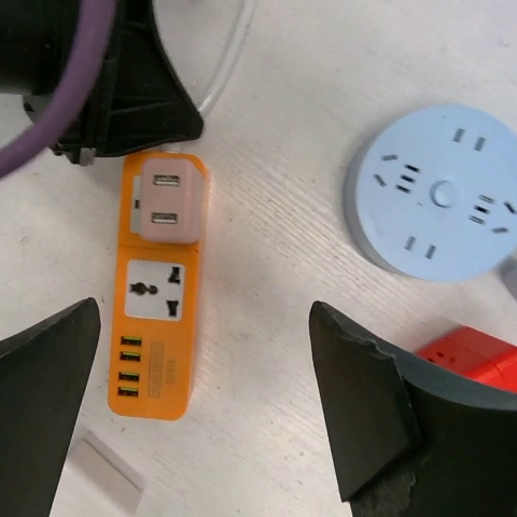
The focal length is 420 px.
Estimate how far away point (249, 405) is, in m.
0.28
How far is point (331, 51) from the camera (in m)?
0.26
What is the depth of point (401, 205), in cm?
23.9
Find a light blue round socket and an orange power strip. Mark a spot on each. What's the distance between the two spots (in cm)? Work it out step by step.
Light blue round socket: pixel (439, 201), depth ≈ 23.6 cm
Orange power strip: pixel (157, 275), depth ≈ 24.6 cm
Offset in the image plane ≈ 16.5 cm
Depth offset = 24.6 - 23.6 = 1.0 cm
Total distance = √(offset in the image plane² + depth offset²) = √(16.5² + 1.0²) = 16.5 cm
